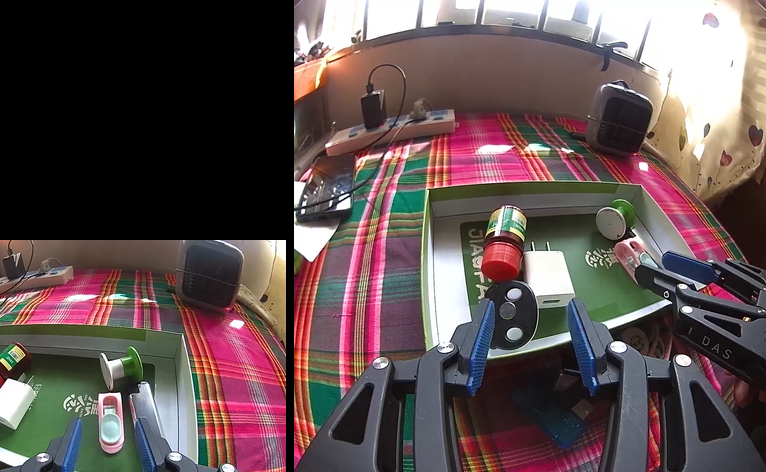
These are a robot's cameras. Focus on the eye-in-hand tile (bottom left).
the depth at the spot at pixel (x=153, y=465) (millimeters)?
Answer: 70 mm.
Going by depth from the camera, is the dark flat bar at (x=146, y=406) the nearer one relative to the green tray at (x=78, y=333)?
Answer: Yes
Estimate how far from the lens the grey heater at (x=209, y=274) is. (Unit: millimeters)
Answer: The camera is 273 mm from the grey heater at (x=209, y=274).
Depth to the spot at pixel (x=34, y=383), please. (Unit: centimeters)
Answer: It's roughly 15.8 cm from the lens.
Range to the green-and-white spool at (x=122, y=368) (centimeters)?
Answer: About 15.4 cm.
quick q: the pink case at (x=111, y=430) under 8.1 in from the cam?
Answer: Yes
